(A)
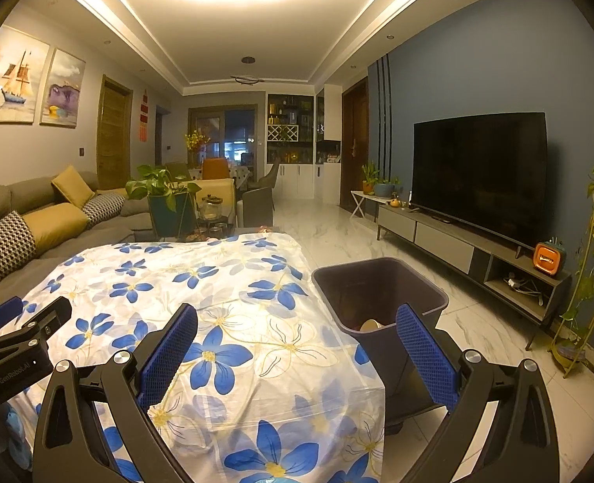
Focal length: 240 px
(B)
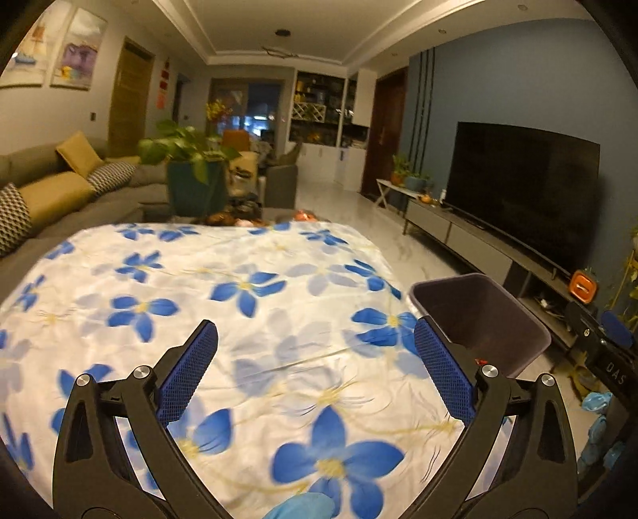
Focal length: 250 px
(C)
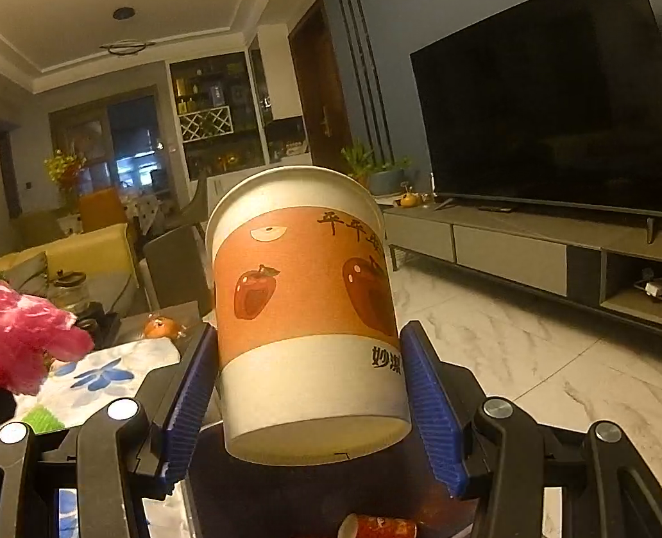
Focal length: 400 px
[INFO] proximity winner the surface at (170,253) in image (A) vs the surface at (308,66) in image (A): surface at (170,253) in image (A)
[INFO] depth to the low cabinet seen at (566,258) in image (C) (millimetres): 1169
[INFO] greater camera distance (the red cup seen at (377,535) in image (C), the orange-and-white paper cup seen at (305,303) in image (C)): red cup
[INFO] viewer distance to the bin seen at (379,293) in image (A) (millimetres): 585
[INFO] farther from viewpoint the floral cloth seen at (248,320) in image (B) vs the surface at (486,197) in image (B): surface at (486,197) in image (B)
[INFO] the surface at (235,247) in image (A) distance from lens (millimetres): 573
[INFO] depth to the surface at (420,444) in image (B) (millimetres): 130
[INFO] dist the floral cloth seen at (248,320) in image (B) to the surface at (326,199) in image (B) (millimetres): 3305
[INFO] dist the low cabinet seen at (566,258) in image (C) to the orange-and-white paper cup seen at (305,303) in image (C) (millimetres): 1334
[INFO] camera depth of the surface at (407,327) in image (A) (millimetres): 101
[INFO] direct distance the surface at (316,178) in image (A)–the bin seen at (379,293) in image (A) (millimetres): 4682
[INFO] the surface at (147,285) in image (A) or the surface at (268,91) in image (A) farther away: surface at (268,91) in image (A)
